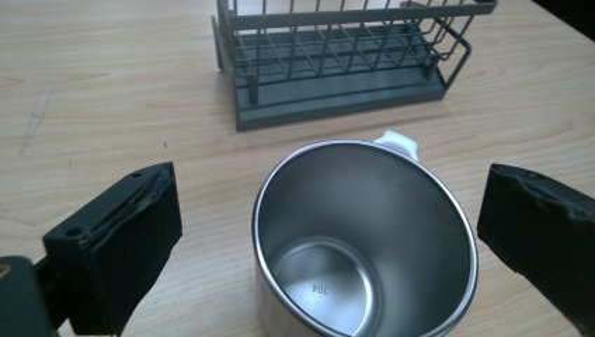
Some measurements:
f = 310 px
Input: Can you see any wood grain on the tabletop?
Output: Yes, the tabletop has a light wood-grain look.
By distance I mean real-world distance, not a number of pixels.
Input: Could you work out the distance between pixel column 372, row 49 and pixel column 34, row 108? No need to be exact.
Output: Best guess: 32 centimeters.
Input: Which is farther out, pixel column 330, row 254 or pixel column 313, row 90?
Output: Pixel column 313, row 90 sits farther back.
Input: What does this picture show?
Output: A shiny metal cup sits between two black gripper fingers on a light wood-grain table, with a dark wire rack behind it.
